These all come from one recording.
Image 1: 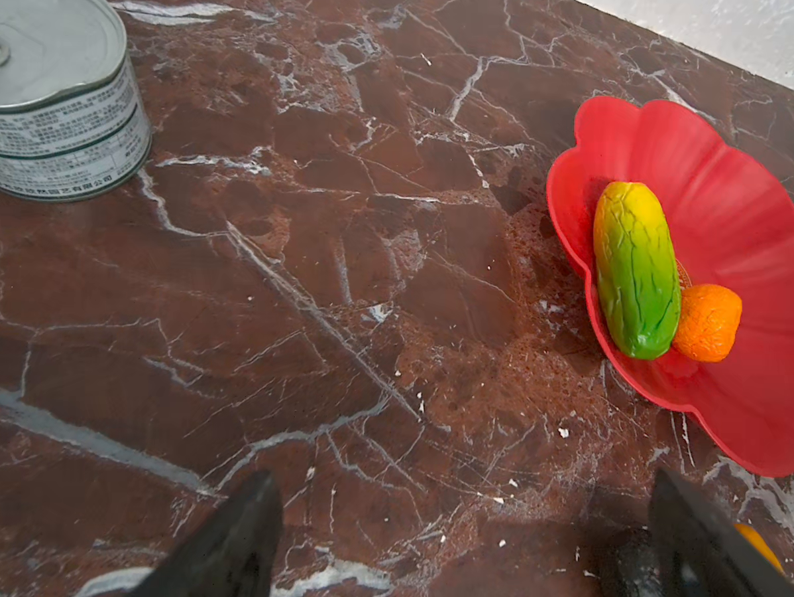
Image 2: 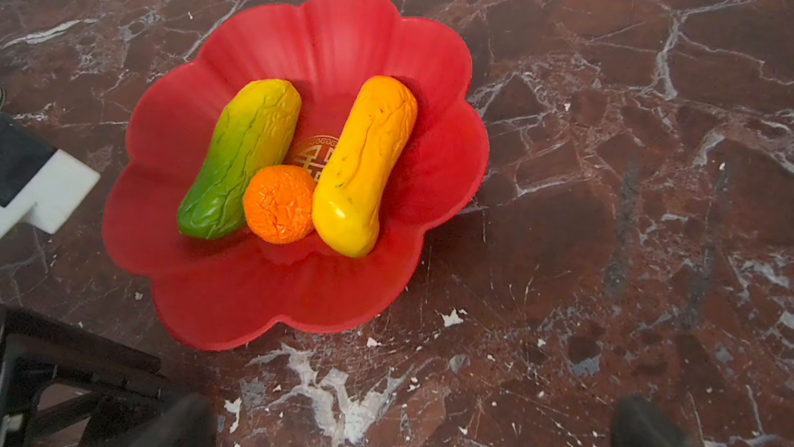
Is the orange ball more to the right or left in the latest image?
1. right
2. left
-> 2. left
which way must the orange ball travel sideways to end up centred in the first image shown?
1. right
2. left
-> 2. left
